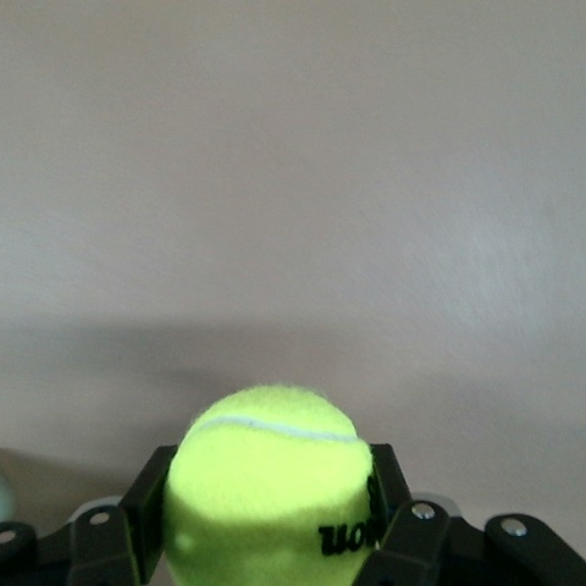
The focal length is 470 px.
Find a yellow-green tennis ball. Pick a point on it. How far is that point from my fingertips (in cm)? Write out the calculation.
Where the fingertips would meet: at (274, 467), depth ~ 16.4 cm
Yellow-green tennis ball: at (269, 485), depth ~ 12.1 cm
Ahead = object depth - fingertip depth = 12.1 - 16.4 = -4.3 cm
Right of the fingertips ~ 0.1 cm
Down from the fingertips ~ -1.1 cm
Total distance = sqrt(ahead**2 + right**2 + down**2) = sqrt((-4.3)**2 + 0.1**2 + (-1.1)**2) = 4.4 cm
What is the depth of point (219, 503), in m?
0.120
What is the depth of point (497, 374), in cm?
25.7
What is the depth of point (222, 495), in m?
0.121
